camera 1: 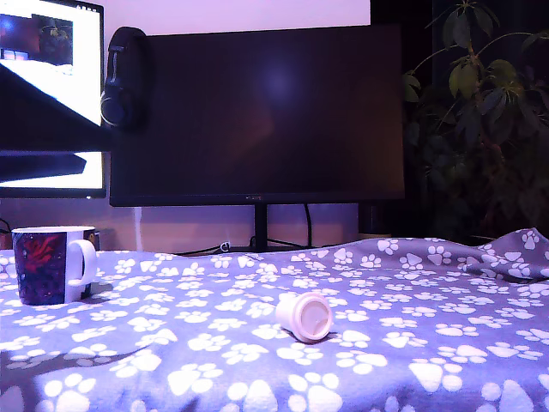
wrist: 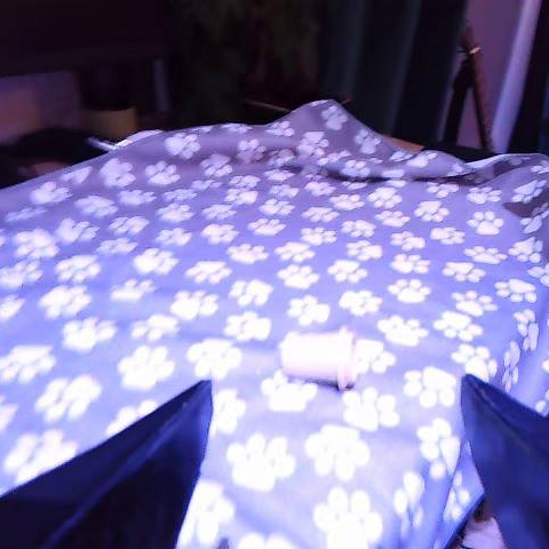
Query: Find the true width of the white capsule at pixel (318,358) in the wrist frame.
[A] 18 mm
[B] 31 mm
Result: B
